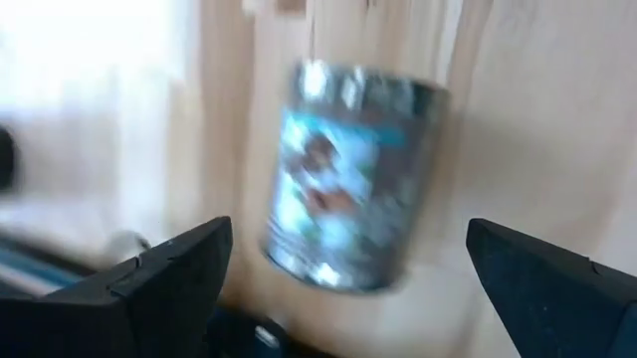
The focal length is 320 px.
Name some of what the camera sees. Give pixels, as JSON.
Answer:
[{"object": "silver can", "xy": [348, 179]}]

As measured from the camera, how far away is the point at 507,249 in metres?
0.09

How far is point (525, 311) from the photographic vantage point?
3.17 inches

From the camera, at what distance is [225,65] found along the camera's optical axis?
214mm

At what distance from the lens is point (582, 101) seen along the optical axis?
154mm

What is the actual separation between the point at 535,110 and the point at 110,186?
304 mm

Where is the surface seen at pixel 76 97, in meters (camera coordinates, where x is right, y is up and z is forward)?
(-0.202, 0.069, 0.263)

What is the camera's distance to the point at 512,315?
8.5 centimetres

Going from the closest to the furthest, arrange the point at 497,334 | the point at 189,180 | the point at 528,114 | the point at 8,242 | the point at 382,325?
1. the point at 528,114
2. the point at 497,334
3. the point at 382,325
4. the point at 189,180
5. the point at 8,242

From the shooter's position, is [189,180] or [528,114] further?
[189,180]

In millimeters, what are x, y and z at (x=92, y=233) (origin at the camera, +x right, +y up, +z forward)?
(-202, -45, 281)

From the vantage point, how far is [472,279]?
0.18 metres

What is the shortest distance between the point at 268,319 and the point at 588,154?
0.22 metres

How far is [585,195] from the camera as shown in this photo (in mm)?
159

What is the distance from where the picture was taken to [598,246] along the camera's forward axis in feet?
0.53

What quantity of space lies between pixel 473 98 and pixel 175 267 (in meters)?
0.16

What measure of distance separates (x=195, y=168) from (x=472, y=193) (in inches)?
7.27
